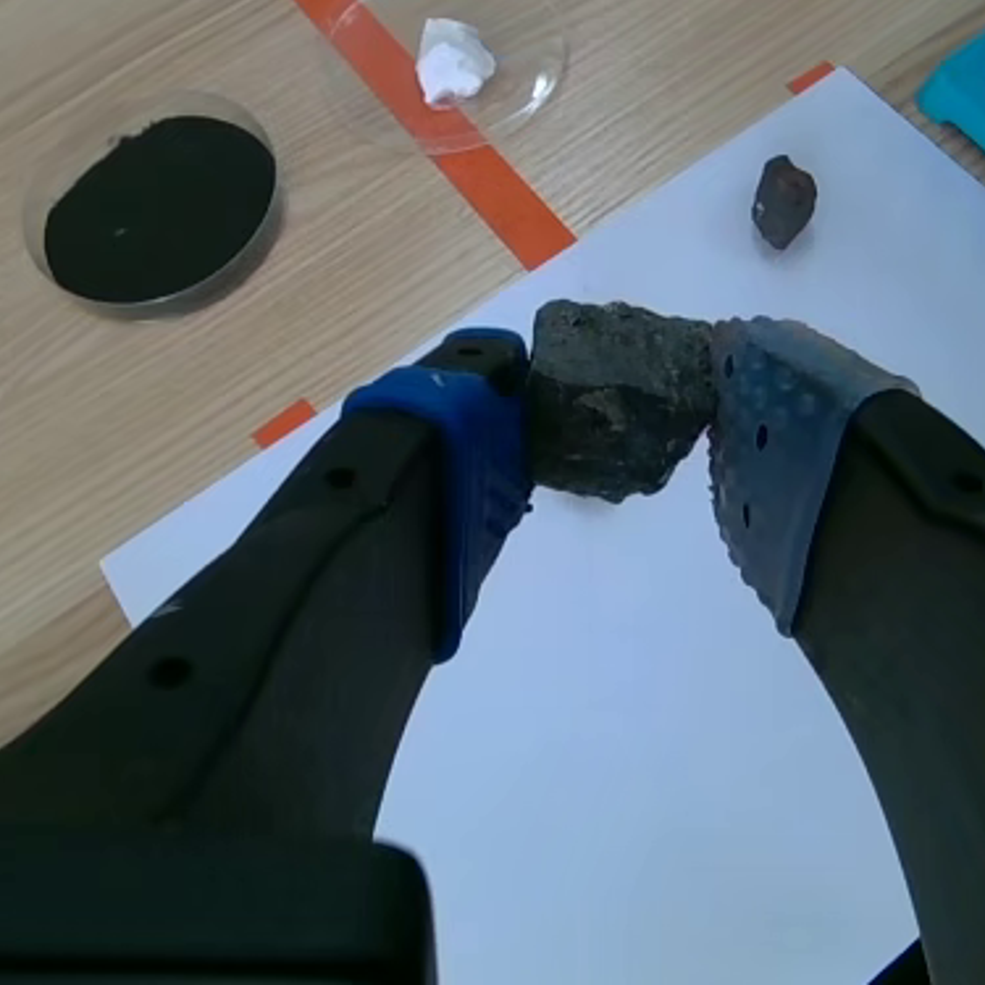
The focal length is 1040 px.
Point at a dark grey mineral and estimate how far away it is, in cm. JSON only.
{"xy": [608, 400], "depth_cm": 13.8}
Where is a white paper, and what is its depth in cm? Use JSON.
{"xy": [678, 773], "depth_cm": 26.8}
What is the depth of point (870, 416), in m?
0.110
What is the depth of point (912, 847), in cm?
10.3
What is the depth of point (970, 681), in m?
0.093
